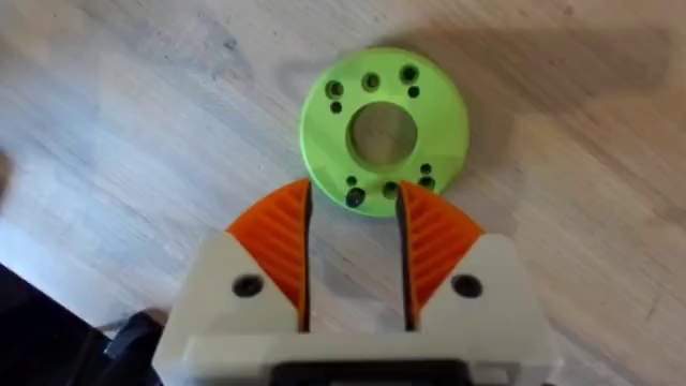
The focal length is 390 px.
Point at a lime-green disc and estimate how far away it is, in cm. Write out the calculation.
Position in the image: (389, 75)
Opposite edges: (307, 167), (458, 91)
Span in the image = √((458 − 307)² + (167 − 91)²) = 169 px
Physical span ≈ 9.0 cm
Depth = focal length × physical span ÷ span in the image = 390 × 9.0 ÷ 169 = 20.8 cm
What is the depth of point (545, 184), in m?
0.226
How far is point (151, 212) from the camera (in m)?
0.269
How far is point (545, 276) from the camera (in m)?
0.241
